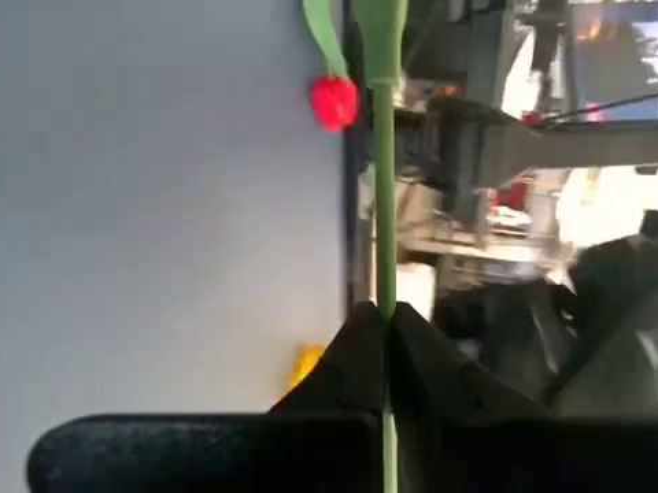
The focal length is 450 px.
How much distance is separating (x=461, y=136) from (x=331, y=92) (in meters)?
0.133

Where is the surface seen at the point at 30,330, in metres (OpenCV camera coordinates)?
(-0.109, 0.031, 0.164)

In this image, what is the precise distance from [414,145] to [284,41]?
0.581ft

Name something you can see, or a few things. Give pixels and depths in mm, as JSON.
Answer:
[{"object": "stem", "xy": [384, 280], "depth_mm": 101}]

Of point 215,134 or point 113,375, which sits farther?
point 215,134

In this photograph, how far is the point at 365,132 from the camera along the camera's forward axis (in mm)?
463

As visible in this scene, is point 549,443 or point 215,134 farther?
point 215,134

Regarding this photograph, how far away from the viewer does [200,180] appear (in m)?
0.249

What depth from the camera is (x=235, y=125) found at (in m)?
0.275

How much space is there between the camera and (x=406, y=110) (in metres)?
0.467

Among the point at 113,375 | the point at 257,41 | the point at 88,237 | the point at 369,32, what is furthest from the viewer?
the point at 257,41

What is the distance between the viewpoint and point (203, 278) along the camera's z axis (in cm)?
26.4

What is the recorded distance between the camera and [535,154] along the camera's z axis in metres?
0.416

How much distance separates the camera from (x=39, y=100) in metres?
0.157

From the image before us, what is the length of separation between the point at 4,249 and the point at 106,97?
7.2cm

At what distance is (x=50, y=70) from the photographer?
0.522ft

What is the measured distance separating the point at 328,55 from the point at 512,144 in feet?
0.619

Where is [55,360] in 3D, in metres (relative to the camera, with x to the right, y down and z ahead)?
(-0.107, 0.045, 0.175)
